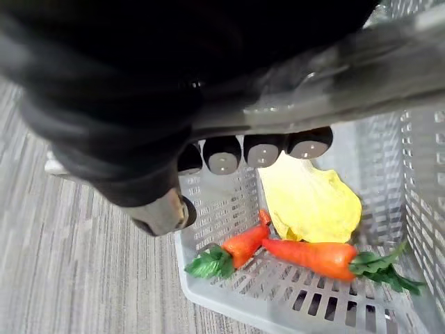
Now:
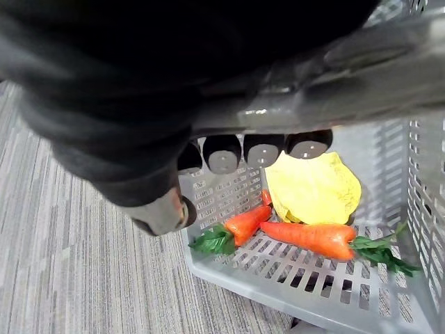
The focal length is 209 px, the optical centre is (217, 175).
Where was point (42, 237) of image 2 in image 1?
[67, 204]
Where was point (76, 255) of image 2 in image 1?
[98, 229]
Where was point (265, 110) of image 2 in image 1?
moved
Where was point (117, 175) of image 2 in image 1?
on the gripper
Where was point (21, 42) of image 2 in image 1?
on the gripper
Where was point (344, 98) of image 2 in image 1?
on the gripper
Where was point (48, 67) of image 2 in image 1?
on the gripper
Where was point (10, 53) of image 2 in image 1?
on the gripper
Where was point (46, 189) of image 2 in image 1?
hidden
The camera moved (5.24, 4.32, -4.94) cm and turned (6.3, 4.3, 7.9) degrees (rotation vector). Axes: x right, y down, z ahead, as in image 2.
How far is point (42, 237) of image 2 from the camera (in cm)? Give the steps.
Same point in image 1: (67, 204)
Lens distortion: small
With the camera's turn undone = (67, 204) rotated by (-6.3, -4.3, -7.9) degrees = (45, 254)
Disparity in y = 254 - 237 = 17 px
Pixels from centre = 254 - 175 = 79 px
Depth = (focal length · move down - pixels from centre · move ahead) / disparity = (209 · 4.32 - 79 · (-4.94)) / 17 = (902.88 - (-390.26)) / 17 = 1293.14 / 17 = 76.1 cm
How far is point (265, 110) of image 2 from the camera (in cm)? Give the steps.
Same point in image 1: it moved, so can't triangulate
Depth ≈ 6.7 cm
